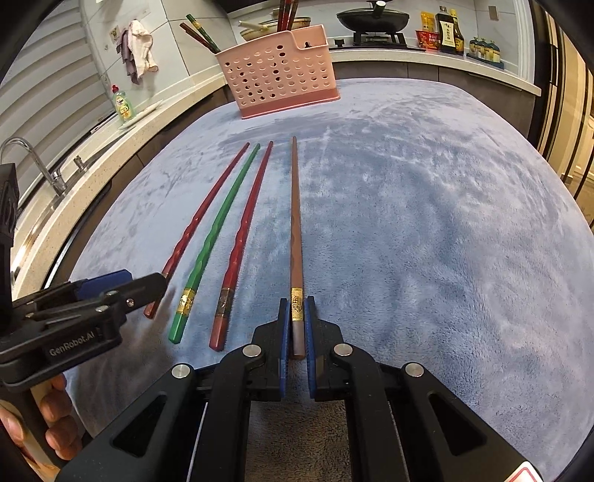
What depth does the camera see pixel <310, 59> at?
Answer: 27.2 centimetres
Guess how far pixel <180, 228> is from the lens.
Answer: 20.1 centimetres
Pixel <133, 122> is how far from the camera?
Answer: 53.7 centimetres
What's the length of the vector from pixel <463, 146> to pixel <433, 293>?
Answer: 18.5 centimetres
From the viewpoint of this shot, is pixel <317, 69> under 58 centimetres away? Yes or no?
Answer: Yes
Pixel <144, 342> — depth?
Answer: 13.2 centimetres
